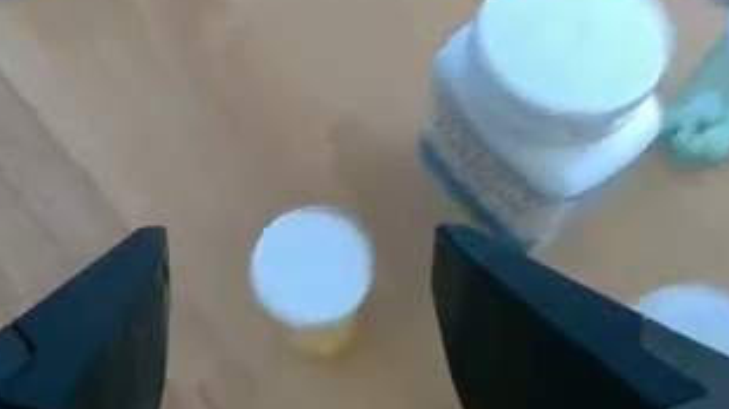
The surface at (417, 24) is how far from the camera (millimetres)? About 266 millimetres from the camera.
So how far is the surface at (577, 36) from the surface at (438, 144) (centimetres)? Roughly 6.2 centimetres.
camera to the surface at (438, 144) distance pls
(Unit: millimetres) Around 220 millimetres.
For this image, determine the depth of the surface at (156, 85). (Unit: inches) Depth: 10.0 inches.
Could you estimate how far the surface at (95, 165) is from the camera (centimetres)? The camera is 24.3 centimetres from the surface at (95, 165).
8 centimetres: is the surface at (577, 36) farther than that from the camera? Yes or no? yes
